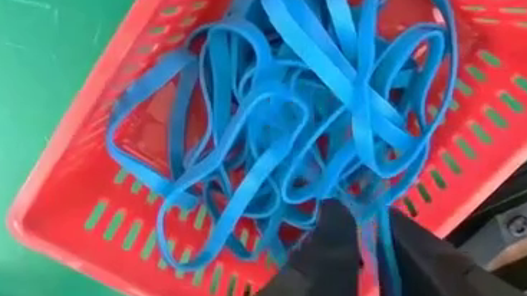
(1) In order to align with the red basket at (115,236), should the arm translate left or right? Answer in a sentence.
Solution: To grasp the red basket at (115,236), the jaws have to slide left.
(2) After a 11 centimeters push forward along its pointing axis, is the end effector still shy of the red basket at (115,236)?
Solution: no
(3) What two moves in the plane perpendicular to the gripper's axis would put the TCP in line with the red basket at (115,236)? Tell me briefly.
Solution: It's 8.2 centimeters left and 3.1 centimeters down.
